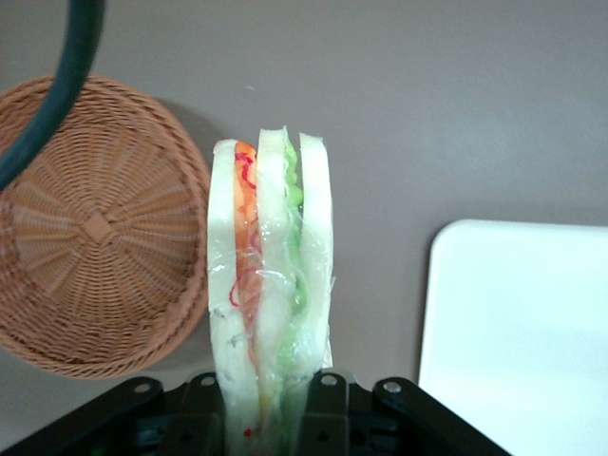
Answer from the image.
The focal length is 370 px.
Q: For this image, determine the depth of point 303,156. Tell me briefly.
A: The estimated depth of point 303,156 from the camera is 16.6 centimetres.
Q: Does this frame include the tray? Answer yes or no.
A: Yes
Q: Work out how far the sandwich near 270,284 is from the camera's viewpoint. Tell me briefly.
A: The camera is separated from the sandwich near 270,284 by 12.9 centimetres.
Q: How much distance separates the camera from point 21,122? Tell me briefly.
A: The depth of point 21,122 is 36.1 centimetres.
